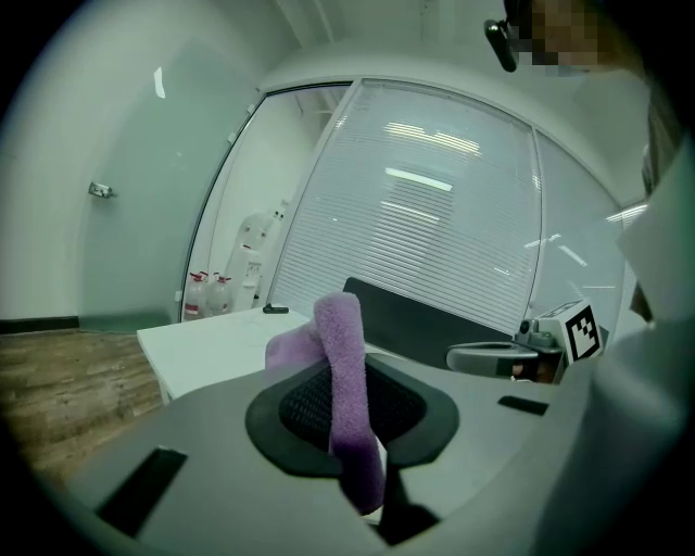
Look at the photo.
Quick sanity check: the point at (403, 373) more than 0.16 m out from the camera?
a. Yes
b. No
b. No
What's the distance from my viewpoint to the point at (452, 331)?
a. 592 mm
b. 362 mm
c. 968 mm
a. 592 mm
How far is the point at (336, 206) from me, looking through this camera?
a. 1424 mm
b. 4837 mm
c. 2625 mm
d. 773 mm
d. 773 mm
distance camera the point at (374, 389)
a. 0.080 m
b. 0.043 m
a. 0.080 m
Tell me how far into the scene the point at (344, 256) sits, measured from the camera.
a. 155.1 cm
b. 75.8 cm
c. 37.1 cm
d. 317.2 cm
b. 75.8 cm
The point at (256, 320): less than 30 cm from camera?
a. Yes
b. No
b. No
